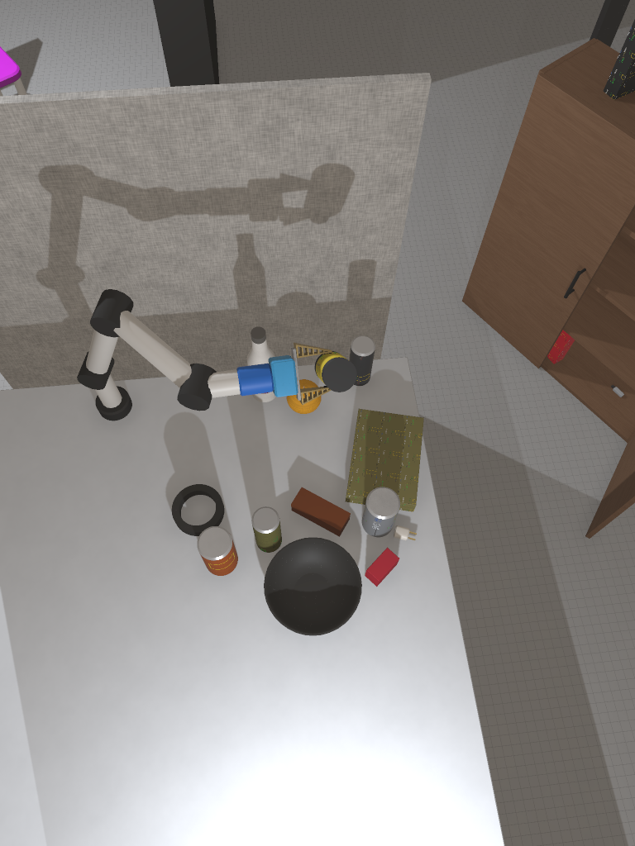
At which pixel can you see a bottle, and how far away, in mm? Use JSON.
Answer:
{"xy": [336, 372], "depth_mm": 1121}

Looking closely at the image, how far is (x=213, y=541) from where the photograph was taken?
1.230 m

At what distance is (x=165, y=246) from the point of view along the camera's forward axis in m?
1.502

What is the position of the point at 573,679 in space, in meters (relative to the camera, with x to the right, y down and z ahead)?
(0.709, 0.712, 1.832)

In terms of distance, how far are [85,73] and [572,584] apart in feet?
9.577

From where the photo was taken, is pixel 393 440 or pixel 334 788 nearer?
pixel 334 788

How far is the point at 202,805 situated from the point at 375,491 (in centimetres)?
62.9

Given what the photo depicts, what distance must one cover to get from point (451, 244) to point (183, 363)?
1.709 metres

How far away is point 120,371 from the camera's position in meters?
1.935

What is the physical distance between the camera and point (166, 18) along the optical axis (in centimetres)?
231.4

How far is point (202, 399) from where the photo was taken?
1114 millimetres

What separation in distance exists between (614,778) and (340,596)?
1.026 meters

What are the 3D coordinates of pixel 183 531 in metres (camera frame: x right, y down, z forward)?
(-0.274, 0.223, 1.356)

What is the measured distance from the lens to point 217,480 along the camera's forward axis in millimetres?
1417

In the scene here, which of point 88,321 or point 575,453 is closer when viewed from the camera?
point 88,321

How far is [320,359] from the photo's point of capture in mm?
1171

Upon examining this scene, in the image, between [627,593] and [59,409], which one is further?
[627,593]

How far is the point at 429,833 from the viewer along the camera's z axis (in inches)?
44.36
